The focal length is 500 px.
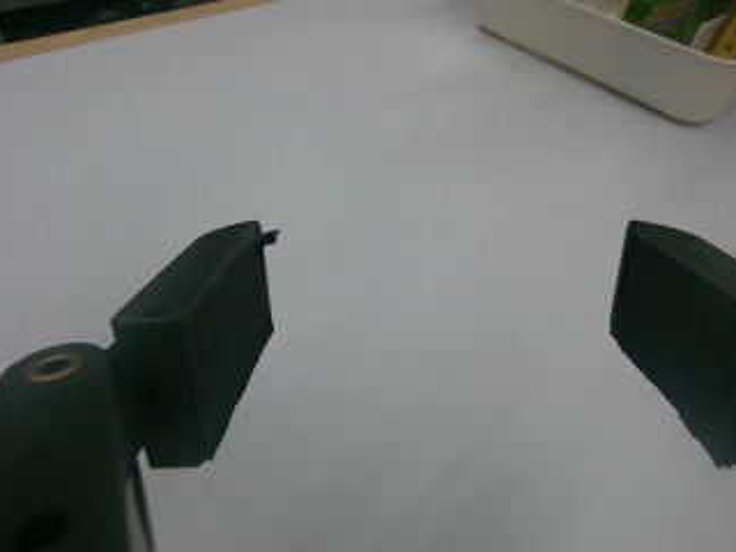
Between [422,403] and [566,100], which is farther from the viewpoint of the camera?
[566,100]

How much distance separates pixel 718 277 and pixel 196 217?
22.9 cm

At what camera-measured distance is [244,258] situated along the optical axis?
0.095 meters

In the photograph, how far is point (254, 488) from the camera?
6.53 inches

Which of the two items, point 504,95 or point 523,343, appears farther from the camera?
point 504,95

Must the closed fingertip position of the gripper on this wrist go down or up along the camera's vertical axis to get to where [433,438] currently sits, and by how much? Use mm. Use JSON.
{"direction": "down", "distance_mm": 63}

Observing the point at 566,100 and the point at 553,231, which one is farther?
the point at 566,100

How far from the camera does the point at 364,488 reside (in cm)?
16.6

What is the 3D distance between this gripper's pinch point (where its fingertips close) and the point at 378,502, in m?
0.097

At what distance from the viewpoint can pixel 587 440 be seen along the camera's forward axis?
179 millimetres

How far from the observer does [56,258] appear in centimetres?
23.2

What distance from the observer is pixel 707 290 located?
0.252ft

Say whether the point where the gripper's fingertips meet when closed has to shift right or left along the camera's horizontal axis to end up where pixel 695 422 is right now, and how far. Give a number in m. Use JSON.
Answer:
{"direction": "right", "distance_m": 0.043}

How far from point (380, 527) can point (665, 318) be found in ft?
0.371

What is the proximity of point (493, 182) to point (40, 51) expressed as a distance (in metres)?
0.331

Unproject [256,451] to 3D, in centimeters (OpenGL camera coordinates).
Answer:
(-3.8, -6.0, -17.4)

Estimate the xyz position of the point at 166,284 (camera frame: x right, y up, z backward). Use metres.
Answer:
(-0.032, -0.001, -0.083)

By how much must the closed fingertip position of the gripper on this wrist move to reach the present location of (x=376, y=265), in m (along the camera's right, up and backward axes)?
(-0.009, 0.000, -0.129)

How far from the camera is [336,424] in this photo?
181 mm

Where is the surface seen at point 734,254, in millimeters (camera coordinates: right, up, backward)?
(197, 12, -251)

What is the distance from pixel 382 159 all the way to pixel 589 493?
20.4 centimetres

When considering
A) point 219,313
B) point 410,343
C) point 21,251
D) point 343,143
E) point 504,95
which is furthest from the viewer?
point 504,95

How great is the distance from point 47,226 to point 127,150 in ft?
0.217

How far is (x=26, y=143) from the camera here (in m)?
0.289

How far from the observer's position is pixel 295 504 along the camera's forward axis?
0.163 m

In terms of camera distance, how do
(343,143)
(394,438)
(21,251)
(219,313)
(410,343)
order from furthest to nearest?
(343,143)
(21,251)
(410,343)
(394,438)
(219,313)

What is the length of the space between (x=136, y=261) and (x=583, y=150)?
0.266 metres
